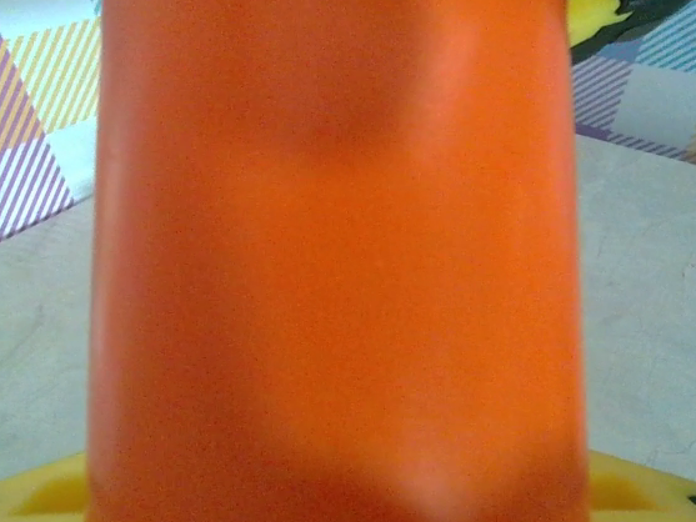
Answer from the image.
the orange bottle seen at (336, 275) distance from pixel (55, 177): 535 mm
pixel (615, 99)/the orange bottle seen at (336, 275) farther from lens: Pixel (615, 99)
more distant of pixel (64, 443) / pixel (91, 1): Pixel (91, 1)
